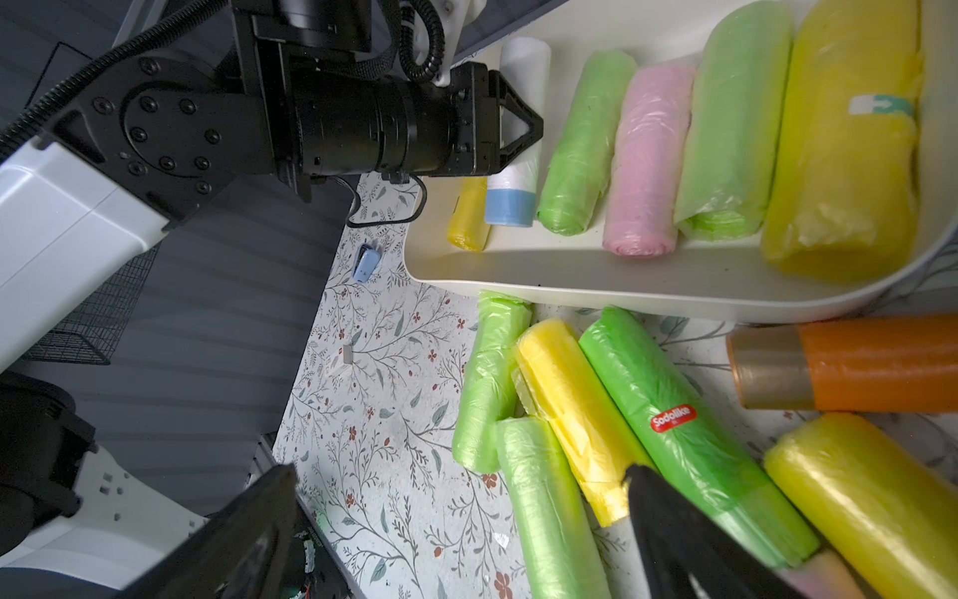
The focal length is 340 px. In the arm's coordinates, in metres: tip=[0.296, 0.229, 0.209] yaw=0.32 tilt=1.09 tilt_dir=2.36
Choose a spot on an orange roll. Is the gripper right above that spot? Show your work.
Orange roll: pixel (855, 363)
Going straight down, the gripper lands at: (657, 477)
Offset right in the image: about 0.105 m
Offset up in the image: about 0.046 m
Image right, in the arm's axes = (cos(yaw), sin(yaw)) = (cos(0.32), sin(0.32)) = (0.949, 0.315)
Image up, in the arm's axes = (-sin(yaw), cos(yaw)) = (-0.315, 0.949)
Move = offset right * image right + offset up * image up = 0.105 * (0.949, 0.315) + 0.046 * (-0.315, 0.949) = (0.085, 0.077) m
Target = tip + move = (0.296, 0.229) + (0.085, 0.077) = (0.381, 0.306) m
Distance to move = sqrt(0.085^2 + 0.077^2) = 0.115 m
Lined up (within 0.02 m)? 0.115 >= 0.02, so no
